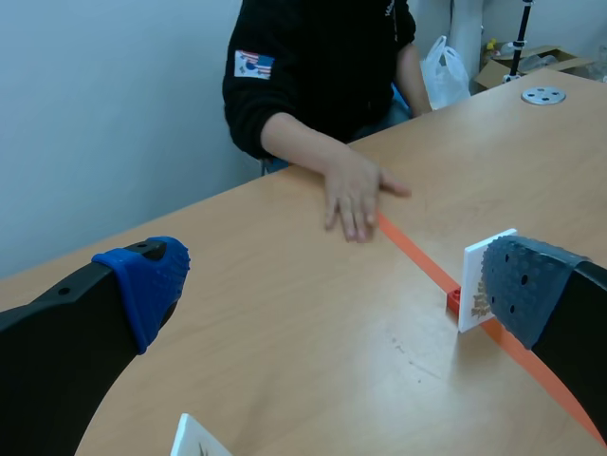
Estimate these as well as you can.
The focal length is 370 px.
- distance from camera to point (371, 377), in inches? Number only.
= 14.4
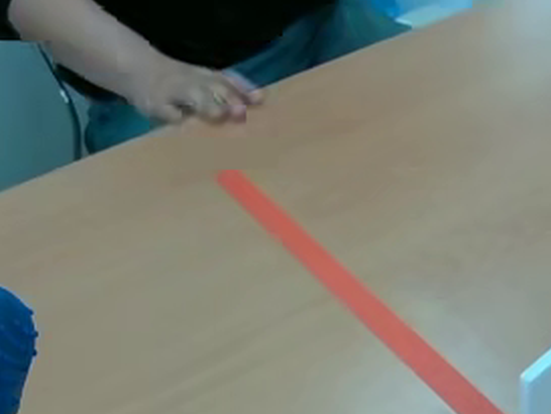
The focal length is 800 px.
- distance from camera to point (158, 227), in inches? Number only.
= 22.6
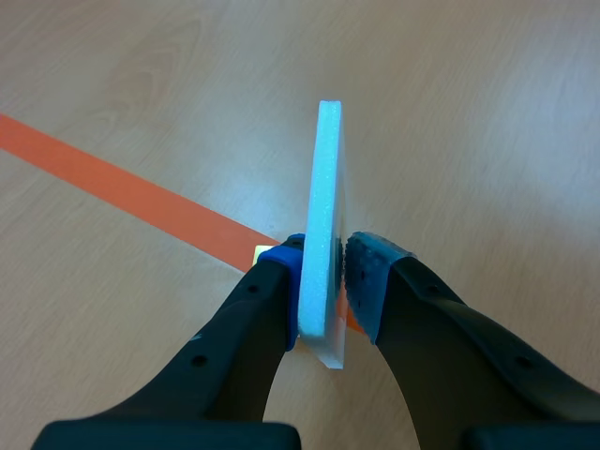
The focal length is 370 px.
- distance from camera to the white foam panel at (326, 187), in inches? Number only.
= 3.6
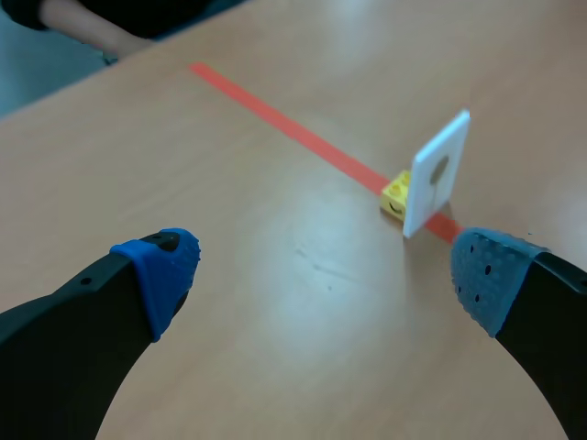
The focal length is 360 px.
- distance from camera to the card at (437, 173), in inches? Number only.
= 9.8
